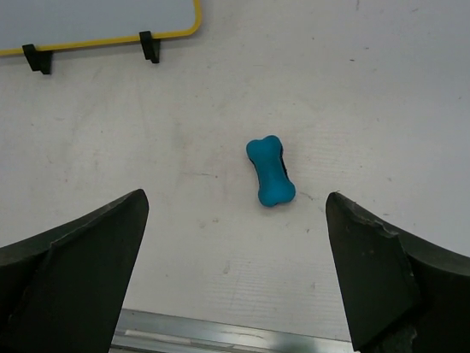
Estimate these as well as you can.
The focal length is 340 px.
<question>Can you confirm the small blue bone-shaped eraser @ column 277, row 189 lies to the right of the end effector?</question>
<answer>Yes</answer>
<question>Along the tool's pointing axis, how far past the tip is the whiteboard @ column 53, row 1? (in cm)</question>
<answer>29.9 cm</answer>
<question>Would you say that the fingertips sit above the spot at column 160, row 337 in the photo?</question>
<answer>Yes</answer>
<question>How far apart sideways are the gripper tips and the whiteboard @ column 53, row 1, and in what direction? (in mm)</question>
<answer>221 mm to the left</answer>
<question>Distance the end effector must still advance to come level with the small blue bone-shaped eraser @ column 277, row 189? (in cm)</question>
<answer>11.5 cm</answer>
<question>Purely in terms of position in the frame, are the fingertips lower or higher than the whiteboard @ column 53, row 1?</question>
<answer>Lower</answer>
